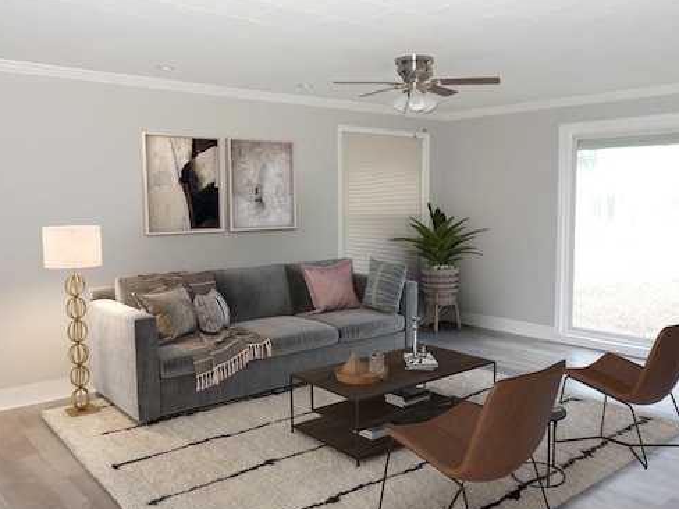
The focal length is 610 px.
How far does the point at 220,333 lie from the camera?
15.3 feet

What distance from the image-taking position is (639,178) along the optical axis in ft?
18.8

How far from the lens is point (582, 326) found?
6.22 m

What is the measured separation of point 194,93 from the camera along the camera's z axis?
534cm

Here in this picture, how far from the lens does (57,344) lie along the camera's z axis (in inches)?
190

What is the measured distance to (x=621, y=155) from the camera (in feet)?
19.1

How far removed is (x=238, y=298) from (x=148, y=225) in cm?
95

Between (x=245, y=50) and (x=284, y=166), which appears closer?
(x=245, y=50)

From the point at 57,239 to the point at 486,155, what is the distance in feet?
15.0

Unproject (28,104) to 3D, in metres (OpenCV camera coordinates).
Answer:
(-2.26, -1.09, 4.58)

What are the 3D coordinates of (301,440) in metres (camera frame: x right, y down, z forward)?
(-0.23, 1.14, 3.77)

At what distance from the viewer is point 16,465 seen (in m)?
3.54

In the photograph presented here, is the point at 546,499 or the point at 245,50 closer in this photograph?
the point at 546,499

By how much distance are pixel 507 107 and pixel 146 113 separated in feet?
12.1

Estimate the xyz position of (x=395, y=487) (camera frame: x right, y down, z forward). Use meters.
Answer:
(0.29, 1.20, 3.13)

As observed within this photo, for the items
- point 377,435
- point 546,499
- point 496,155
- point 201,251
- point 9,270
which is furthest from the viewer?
point 496,155

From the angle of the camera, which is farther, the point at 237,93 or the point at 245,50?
the point at 237,93

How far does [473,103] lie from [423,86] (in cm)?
250

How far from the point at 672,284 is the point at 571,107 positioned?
1979 mm

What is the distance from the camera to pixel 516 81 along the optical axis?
5098mm

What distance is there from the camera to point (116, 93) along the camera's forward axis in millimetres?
4956

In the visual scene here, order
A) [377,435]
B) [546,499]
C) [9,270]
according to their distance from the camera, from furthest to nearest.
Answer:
1. [9,270]
2. [377,435]
3. [546,499]

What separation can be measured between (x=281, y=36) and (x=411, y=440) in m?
2.47
